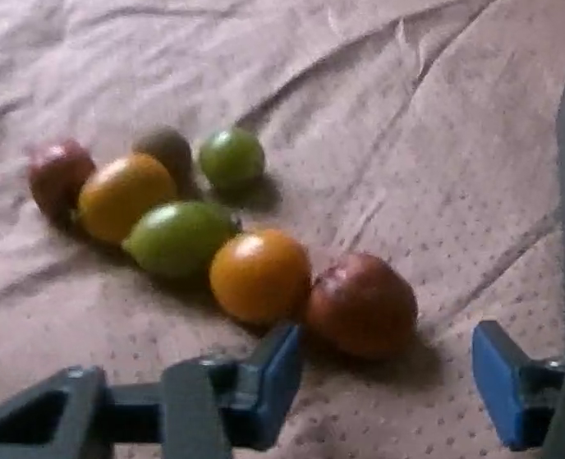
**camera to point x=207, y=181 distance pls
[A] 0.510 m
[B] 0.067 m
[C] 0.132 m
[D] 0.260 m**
D

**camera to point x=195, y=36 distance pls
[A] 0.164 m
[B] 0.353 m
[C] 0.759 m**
B

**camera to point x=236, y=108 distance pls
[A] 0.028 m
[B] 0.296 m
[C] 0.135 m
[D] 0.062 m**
B

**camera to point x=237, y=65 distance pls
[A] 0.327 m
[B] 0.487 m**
A

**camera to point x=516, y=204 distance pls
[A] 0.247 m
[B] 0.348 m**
A

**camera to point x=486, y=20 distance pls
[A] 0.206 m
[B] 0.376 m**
B

